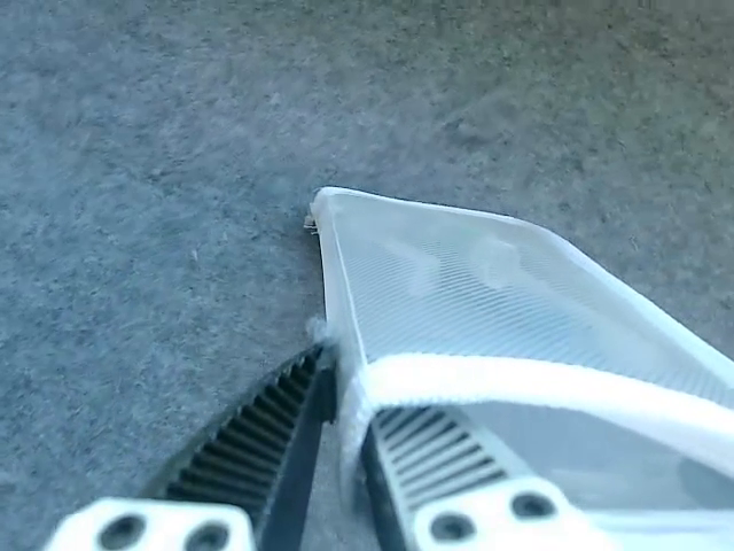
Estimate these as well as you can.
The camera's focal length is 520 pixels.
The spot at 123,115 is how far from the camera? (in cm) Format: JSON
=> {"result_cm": 31.8}
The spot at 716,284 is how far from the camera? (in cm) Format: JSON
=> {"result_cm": 30.0}
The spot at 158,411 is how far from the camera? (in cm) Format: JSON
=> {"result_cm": 26.6}
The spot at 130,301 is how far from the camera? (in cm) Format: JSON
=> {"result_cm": 28.5}
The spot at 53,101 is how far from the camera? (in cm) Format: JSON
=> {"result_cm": 32.4}
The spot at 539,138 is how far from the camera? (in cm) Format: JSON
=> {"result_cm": 32.8}
